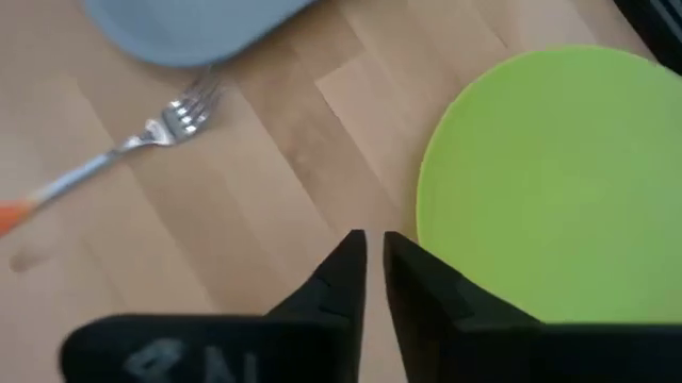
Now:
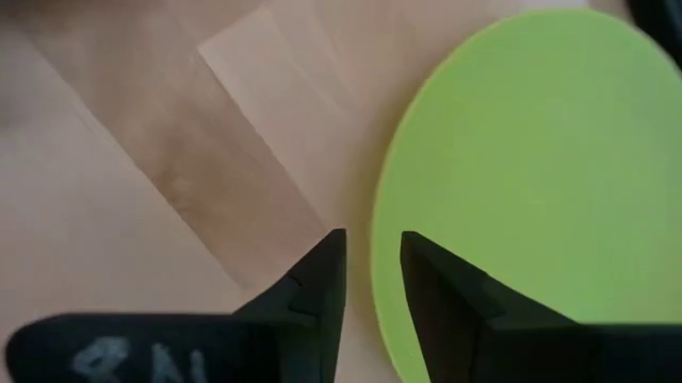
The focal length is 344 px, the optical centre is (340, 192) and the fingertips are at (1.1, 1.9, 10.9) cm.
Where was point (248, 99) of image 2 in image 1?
[343, 112]
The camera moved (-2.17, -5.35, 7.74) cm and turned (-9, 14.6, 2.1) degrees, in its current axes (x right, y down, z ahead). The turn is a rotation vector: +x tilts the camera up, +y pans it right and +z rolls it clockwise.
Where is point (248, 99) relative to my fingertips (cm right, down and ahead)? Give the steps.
Match in image 1: (343, 112)
Lens distortion: small
Without the rotation = (343, 112) rotated by (9, -14.6, -2.1) degrees = (247, 50)
Disparity in y = 50 - 99 = -49 px
Pixels from centre = 50 - 192 = -142 px
Depth = (focal length × move down - pixels from centre × move ahead) / disparity = (344 × (-5.35) - (-142) × 7.74) / (-49) = (-1840.4 - (-1099.08)) / (-49) = -741.32 / (-49) = 15.1 cm
Right of the camera = (x - centre x) × depth / focal length = (248 - 340) × 15.1 / 344 = -4.0 cm
Down from the camera = (y - centre y) × depth / focal length = (99 - 192) × 15.1 / 344 = -4.1 cm
From the fingertips = (right, down, depth) - fingertips = (-4.0, -4.1, 15.1) - (1.1, 1.9, 10.9) = (-5.1, -6.0, 4.2) cm
Is that point where the fingertips would close? no
